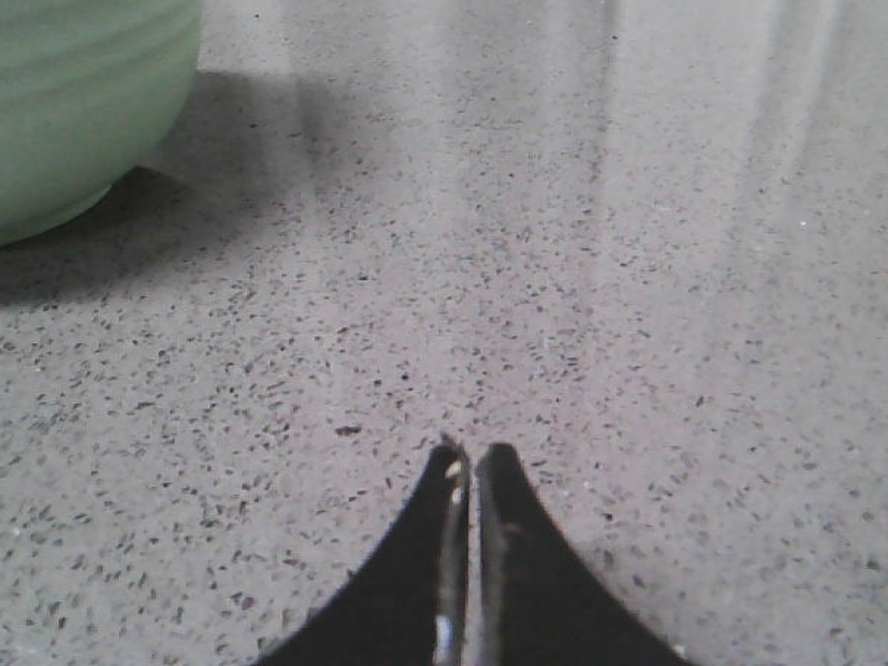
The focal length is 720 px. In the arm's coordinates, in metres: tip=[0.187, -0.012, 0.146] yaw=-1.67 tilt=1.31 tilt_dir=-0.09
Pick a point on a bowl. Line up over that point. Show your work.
Bowl: pixel (99, 38)
Where the gripper would land: (486, 616)
Error right in the picture ≈ -0.096 m
Error up in the picture ≈ 0.128 m
Picture right, in the arm's axes = (cos(yaw), sin(yaw)) = (cos(-1.67), sin(-1.67)) = (-0.099, -0.995)
Picture up, in the arm's axes = (-sin(yaw), cos(yaw)) = (0.995, -0.099)
Move = error right × picture right + error up × picture up = -0.096 × (-0.099, -0.995) + 0.128 × (0.995, -0.099) = (0.137, 0.083) m
New position = tip + move = (0.187, -0.012) + (0.137, 0.083) = (0.324, 0.071) m
Distance to move = √(0.137² + 0.083²) = 0.160 m
Lined up to begin with (within 0.02 m)? 0.160 ≥ 0.02, so no
